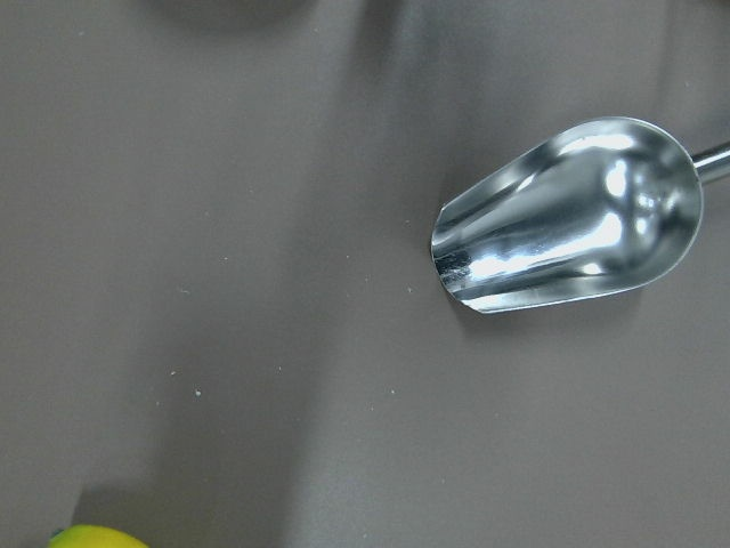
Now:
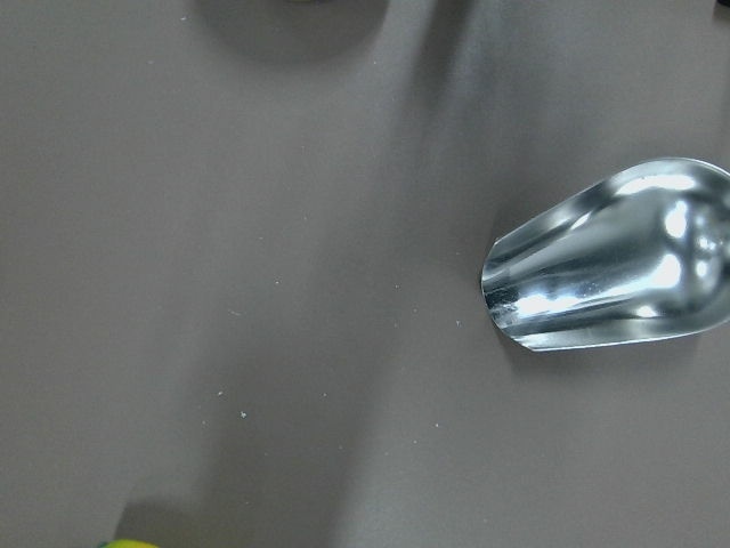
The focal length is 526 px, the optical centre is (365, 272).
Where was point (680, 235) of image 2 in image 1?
[620, 194]
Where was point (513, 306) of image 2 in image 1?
[463, 271]
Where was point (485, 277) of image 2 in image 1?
[435, 243]
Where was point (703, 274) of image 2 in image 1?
[643, 231]
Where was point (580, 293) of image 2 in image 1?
[527, 255]
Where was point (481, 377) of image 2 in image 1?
[435, 342]
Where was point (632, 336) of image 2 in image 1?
[578, 293]
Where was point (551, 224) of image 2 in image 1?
[497, 186]
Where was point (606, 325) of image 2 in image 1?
[552, 285]
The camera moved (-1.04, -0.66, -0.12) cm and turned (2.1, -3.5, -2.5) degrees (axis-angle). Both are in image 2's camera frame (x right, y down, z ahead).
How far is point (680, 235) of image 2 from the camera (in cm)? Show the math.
Same point in image 1: (620, 194)
Lens distortion: small
With the camera's turn undone = (620, 194) rotated by (-2.1, 3.5, 2.5) degrees = (663, 224)
Parallax in x = 663 - 680 = -17 px
Pixels from centre = 663 - 365 = 298 px
Depth = (focal length * move right - pixels from centre * move ahead) / parallax = (526 * (-1.04) - 298 * (-0.12)) / (-17) = (-547.04 - (-35.76)) / (-17) = -511.28 / (-17) = 30.1 cm
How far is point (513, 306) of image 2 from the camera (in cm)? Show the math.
Same point in image 1: (463, 271)
Lens distortion: small
With the camera's turn undone = (463, 271) rotated by (-2.1, 3.5, 2.5) degrees = (496, 295)
Parallax in x = 496 - 513 = -17 px
Pixels from centre = 496 - 365 = 131 px
Depth = (focal length * move right - pixels from centre * move ahead) / parallax = (526 * (-1.04) - 131 * (-0.12)) / (-17) = (-547.04 - (-15.72)) / (-17) = -531.32 / (-17) = 31.3 cm
